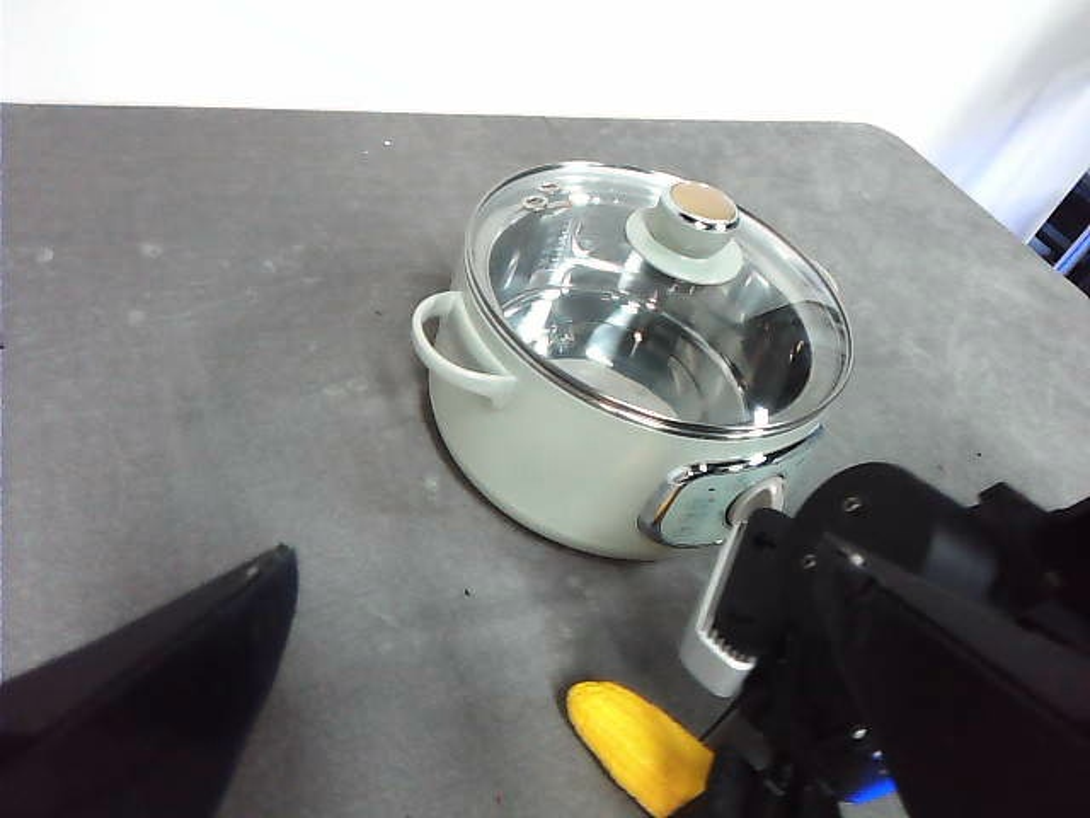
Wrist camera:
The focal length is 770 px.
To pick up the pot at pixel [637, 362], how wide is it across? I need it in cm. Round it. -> approximately 21 centimetres
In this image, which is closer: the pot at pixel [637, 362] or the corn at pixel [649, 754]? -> the corn
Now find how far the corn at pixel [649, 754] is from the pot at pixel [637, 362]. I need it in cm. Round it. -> approximately 28 centimetres
